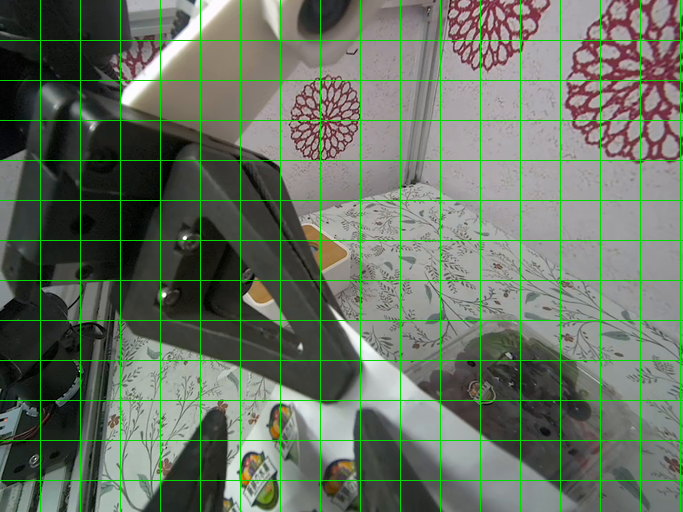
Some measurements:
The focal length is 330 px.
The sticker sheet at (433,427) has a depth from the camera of 9.6 cm.
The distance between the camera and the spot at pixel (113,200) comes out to 8.7 cm.
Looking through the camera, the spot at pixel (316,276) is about 10.2 cm away.
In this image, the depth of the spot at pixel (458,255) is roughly 62.6 cm.
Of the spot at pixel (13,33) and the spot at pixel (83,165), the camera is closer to the spot at pixel (83,165).
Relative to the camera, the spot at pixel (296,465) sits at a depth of 10.8 cm.
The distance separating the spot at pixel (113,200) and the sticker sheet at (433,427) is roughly 10.9 cm.
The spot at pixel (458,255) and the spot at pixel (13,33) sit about 62.1 cm from each other.
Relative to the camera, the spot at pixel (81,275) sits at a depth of 9.4 cm.
